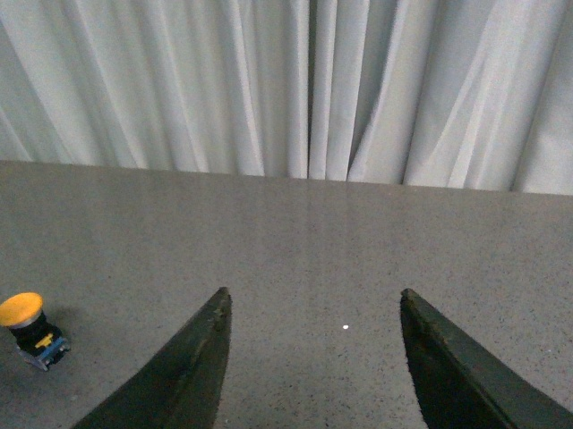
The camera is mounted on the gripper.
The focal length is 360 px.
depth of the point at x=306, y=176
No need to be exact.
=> around 28 inches
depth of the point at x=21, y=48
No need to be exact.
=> around 26 inches
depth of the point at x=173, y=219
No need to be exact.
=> around 23 inches
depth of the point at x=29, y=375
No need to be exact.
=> around 14 inches
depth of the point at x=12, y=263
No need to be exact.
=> around 20 inches
